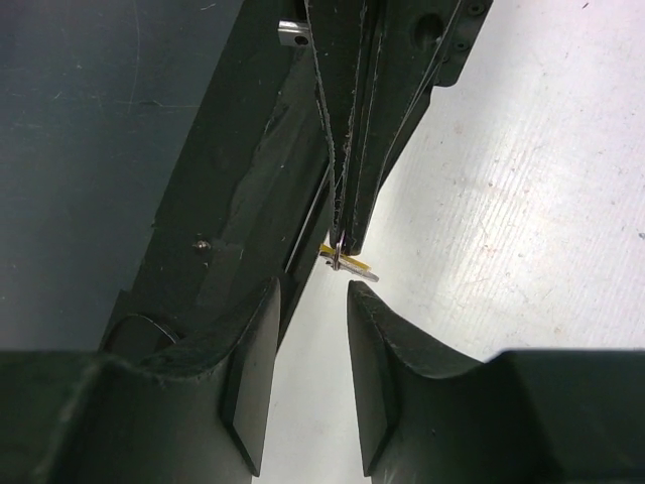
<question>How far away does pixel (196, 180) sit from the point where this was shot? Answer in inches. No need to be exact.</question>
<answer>14</answer>
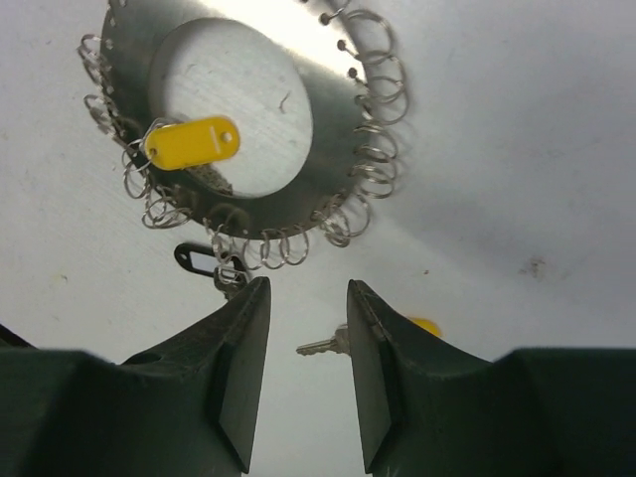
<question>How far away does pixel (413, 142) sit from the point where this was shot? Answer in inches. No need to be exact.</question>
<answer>7</answer>
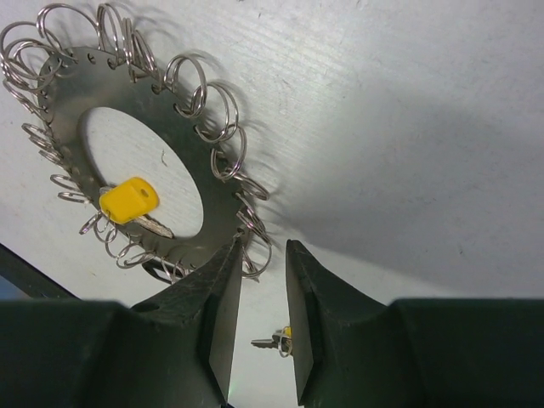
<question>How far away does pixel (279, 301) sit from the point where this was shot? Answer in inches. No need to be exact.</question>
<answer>8</answer>
